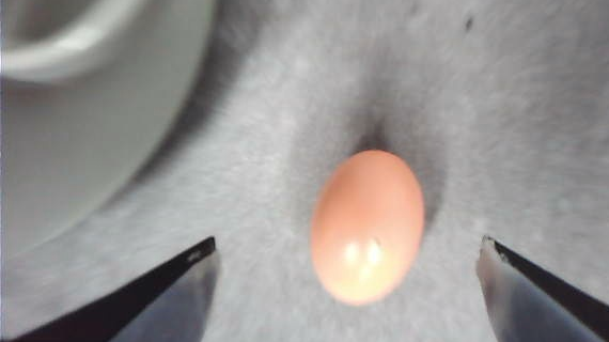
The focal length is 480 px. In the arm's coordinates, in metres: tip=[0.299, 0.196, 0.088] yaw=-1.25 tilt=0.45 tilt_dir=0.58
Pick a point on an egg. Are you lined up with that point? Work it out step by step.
Egg: at (369, 214)
Spot straight below the gripper: (362, 235)
Offset right in the picture ≈ 0.003 m
Offset up in the picture ≈ 0.008 m
Picture right, in the arm's axes = (cos(yaw), sin(yaw)) = (cos(-1.25), sin(-1.25)) = (0.315, -0.949)
Picture up, in the arm's axes = (-sin(yaw), cos(yaw)) = (0.949, 0.315)
Move = offset right × picture right + offset up × picture up = 0.003 × (0.315, -0.949) + 0.008 × (0.949, 0.315) = (0.009, 0.000) m
New position = tip + move = (0.299, 0.196) + (0.009, 0.000) = (0.308, 0.196) m
Distance to move = √(0.009² + 0.000²) = 0.009 m
Lined up (within 0.02 m)? 0.009 < 0.02, so yes
